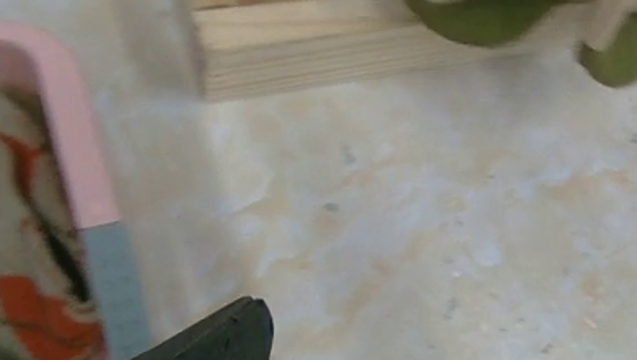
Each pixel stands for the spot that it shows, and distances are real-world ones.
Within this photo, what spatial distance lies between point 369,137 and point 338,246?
53 mm

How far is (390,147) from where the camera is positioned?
0.32m

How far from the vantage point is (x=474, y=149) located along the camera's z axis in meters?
0.33

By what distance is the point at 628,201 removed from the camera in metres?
0.33

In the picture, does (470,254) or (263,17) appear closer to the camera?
(263,17)

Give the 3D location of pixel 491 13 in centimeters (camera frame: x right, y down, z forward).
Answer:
(6.2, -6.0, 25.2)

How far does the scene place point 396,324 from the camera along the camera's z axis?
0.30 metres

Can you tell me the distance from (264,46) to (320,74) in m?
0.04

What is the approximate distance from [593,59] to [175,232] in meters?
0.18

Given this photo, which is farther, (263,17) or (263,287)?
(263,287)

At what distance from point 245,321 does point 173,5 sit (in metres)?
0.22

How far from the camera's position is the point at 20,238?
0.754 ft

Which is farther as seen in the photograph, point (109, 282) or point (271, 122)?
point (271, 122)

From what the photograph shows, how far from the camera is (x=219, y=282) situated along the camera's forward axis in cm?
29.7

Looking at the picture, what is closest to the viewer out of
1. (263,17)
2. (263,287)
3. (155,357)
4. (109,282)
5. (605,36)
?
(155,357)

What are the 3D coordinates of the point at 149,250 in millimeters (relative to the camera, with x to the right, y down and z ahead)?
(-65, 28, 296)

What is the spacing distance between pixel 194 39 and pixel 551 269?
0.18 m

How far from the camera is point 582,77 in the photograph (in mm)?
351

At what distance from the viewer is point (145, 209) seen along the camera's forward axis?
301 mm

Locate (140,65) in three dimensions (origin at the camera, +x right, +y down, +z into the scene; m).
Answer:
(-0.071, -0.047, 0.318)

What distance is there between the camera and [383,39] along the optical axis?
0.29 m

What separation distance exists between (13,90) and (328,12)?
10.9 cm

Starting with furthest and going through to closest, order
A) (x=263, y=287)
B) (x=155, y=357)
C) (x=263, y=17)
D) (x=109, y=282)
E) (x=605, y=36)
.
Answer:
(x=263, y=287)
(x=263, y=17)
(x=605, y=36)
(x=109, y=282)
(x=155, y=357)
